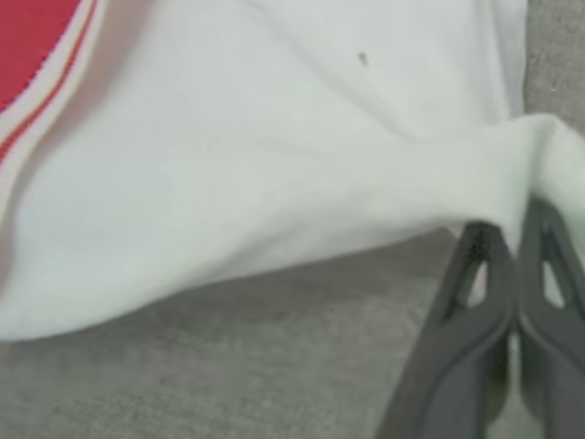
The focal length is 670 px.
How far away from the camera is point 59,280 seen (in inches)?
5.50

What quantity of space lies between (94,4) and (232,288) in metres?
0.07

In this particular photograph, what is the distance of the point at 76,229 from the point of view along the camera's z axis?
0.14 metres

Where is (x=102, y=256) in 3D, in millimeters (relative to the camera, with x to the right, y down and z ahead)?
(-33, 6, 136)

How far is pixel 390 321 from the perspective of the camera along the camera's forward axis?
0.12 metres

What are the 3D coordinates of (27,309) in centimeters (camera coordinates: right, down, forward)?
(-4.6, 1.6, 14.1)

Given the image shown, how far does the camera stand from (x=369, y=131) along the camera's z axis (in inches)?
4.77

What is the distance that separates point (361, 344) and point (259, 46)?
0.06 m

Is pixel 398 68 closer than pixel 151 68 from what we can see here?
Yes

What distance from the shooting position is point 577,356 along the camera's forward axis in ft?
0.22

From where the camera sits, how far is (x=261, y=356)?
0.424 ft

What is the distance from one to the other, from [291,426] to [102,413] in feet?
0.12

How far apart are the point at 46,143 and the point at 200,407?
2.38 inches

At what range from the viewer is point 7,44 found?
16.3 cm

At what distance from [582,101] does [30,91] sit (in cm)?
11.2

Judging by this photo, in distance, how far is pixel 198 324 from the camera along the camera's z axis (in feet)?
0.44

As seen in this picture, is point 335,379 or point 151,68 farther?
point 151,68

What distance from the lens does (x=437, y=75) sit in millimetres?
120

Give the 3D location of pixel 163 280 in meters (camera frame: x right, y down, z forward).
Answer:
(-0.021, 0.011, 0.129)

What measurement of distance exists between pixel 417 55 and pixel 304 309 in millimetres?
52
